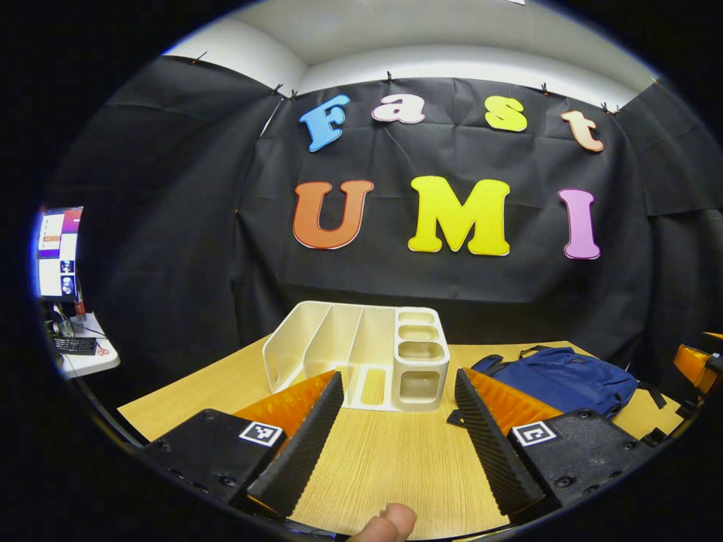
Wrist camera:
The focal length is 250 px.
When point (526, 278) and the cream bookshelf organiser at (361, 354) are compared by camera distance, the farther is point (526, 278).
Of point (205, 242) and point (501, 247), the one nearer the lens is point (501, 247).
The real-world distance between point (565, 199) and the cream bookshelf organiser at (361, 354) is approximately 88.1 cm.
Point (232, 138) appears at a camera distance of 78.3 cm.
